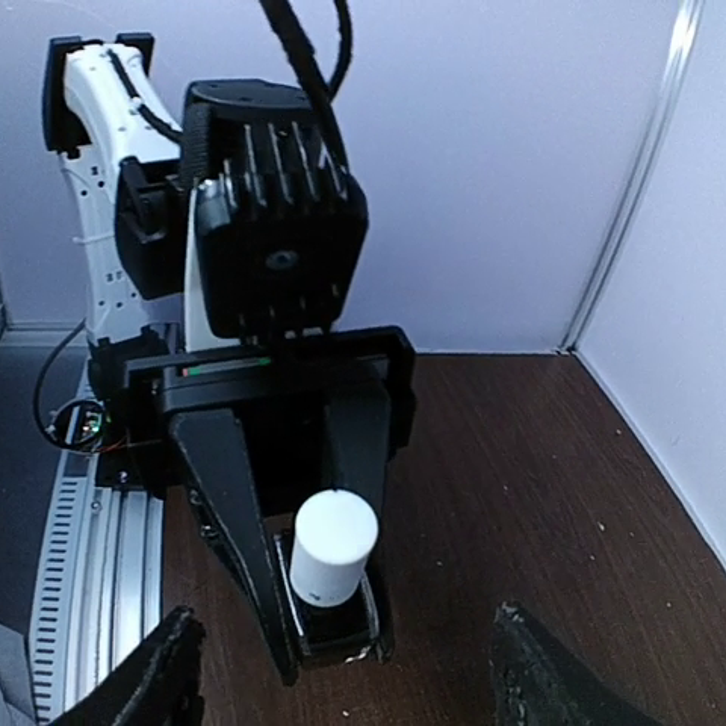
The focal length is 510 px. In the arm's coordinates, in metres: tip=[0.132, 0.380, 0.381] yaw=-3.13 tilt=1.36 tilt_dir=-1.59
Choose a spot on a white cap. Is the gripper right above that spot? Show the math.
White cap: at (338, 528)
Going straight down, the gripper lands: below the image
Gap right in the image ≈ -0.005 m
Gap up in the image ≈ 0.015 m
Image right, in the arm's axes = (cos(yaw), sin(yaw)) = (cos(-3.13), sin(-3.13)) = (-1.000, -0.012)
Image up, in the arm's axes = (-sin(yaw), cos(yaw)) = (0.012, -1.000)
Move = gap right × image right + gap up × image up = -0.005 × (-1.000, -0.012) + 0.015 × (0.012, -1.000) = (0.005, -0.015) m
New position = tip + move = (0.132, 0.380) + (0.005, -0.015) = (0.137, 0.365) m
Length of the move = √(0.005² + (-0.015)²) = 0.016 m
Lined up (within 0.02 m)? 0.016 < 0.02, so yes
